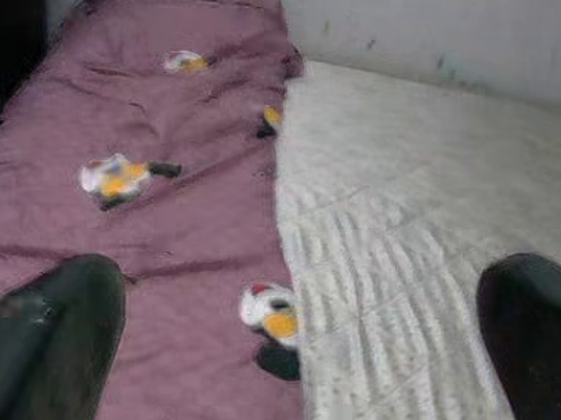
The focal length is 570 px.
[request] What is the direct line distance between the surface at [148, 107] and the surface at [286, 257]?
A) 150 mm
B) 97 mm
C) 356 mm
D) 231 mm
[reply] C)
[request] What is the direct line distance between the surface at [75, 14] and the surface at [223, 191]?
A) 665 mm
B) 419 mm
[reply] A)
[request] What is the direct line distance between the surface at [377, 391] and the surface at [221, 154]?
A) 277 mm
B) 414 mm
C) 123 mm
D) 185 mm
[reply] B)
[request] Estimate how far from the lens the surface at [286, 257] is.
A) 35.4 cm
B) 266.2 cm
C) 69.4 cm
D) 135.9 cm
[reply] C)
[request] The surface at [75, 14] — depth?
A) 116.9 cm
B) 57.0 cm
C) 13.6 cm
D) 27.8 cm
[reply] A)
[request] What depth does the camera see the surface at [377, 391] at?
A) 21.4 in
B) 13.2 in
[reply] A)
